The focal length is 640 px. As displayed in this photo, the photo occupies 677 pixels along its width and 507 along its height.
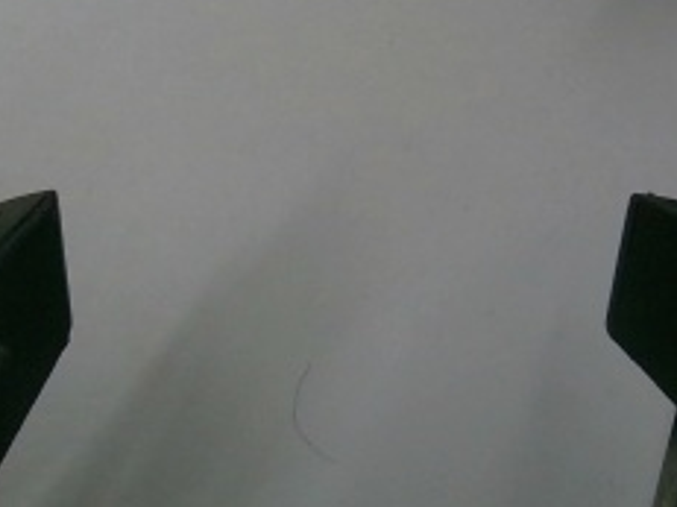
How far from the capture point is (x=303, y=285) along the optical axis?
0.526ft

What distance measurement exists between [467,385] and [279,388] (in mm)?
46

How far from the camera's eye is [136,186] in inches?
6.26

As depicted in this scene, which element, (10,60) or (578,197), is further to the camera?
(578,197)

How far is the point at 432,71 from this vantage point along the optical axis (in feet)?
0.644

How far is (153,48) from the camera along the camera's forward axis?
0.176 m

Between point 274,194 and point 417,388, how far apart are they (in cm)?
6.1

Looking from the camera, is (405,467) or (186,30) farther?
(186,30)

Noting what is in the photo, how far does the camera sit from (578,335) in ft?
0.571

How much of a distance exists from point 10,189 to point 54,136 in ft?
0.060

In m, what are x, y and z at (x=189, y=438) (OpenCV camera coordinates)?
(-0.033, 0.041, 0.141)

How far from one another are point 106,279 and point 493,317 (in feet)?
0.321

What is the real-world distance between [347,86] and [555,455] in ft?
0.368

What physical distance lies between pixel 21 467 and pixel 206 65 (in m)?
0.114

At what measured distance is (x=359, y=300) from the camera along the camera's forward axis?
16.3 centimetres

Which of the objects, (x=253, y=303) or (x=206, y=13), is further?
(x=206, y=13)

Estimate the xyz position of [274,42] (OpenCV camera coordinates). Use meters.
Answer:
(-0.020, -0.063, 0.187)

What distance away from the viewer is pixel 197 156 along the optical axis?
0.166 meters

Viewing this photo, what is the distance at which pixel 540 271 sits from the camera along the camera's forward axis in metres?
0.179

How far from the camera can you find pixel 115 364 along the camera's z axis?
142mm

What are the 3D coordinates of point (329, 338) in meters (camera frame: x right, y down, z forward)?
(-0.003, 0.020, 0.157)
